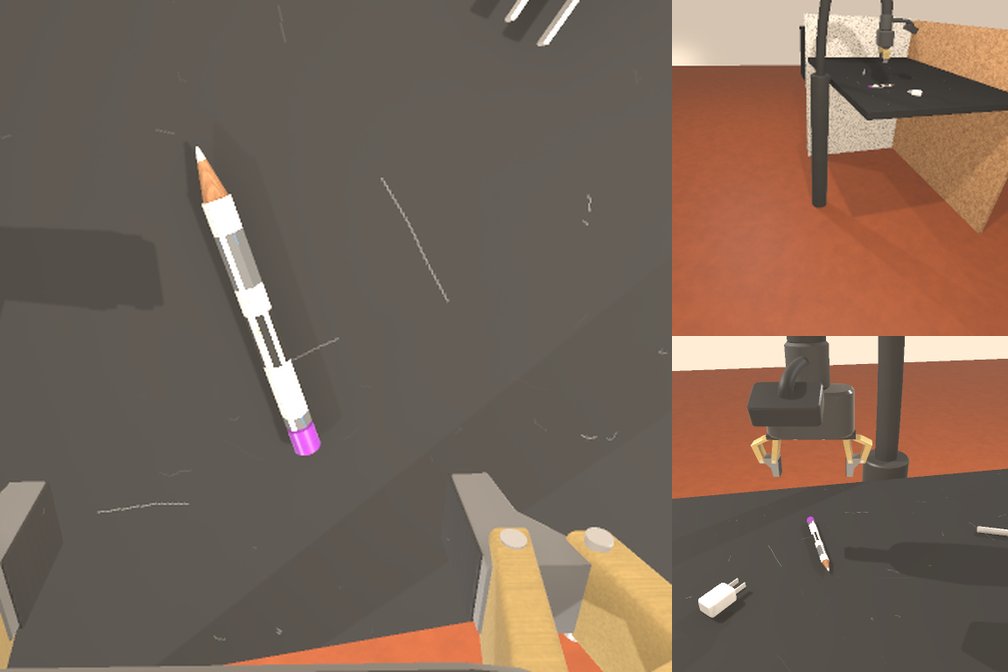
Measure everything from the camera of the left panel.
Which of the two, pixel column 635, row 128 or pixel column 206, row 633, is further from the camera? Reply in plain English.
Pixel column 206, row 633 sits farther back.
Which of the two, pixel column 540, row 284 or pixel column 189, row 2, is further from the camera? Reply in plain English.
Pixel column 540, row 284 sits farther back.
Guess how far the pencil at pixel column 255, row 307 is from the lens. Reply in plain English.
Around 8.5 inches.
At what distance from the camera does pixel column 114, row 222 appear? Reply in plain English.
The camera is 8.3 inches from pixel column 114, row 222.
